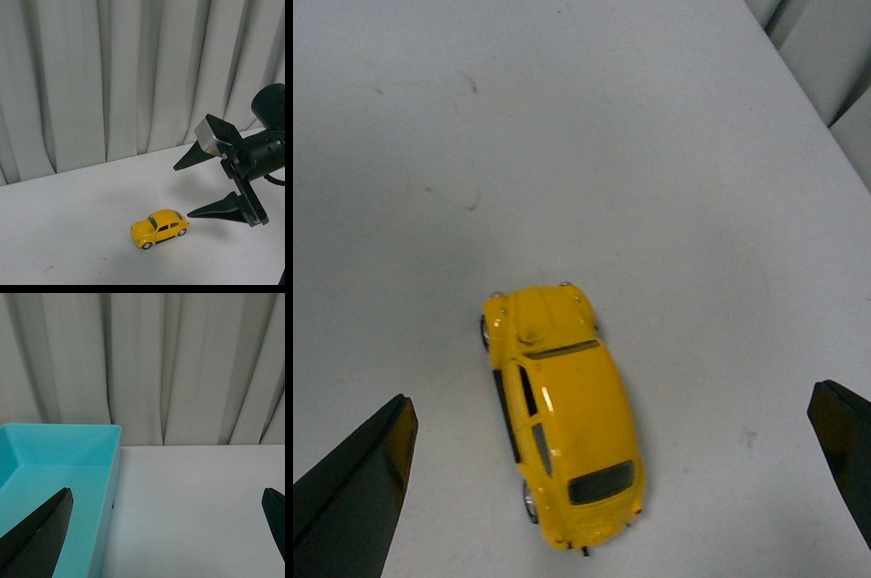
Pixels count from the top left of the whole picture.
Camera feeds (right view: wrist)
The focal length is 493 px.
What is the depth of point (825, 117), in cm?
35.1
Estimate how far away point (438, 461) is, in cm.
19.6
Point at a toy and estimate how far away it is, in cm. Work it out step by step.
Pixel: (561, 412)
Edges: (535, 286), (599, 543)
Apparent size = sqrt((599 - 535)^2 + (543 - 286)^2) = 265 px
Physical size: about 10.2 cm
Distance = focal length * physical size / apparent size = 493 * 10.2 / 265 = 19.0 cm
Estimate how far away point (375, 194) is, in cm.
23.8
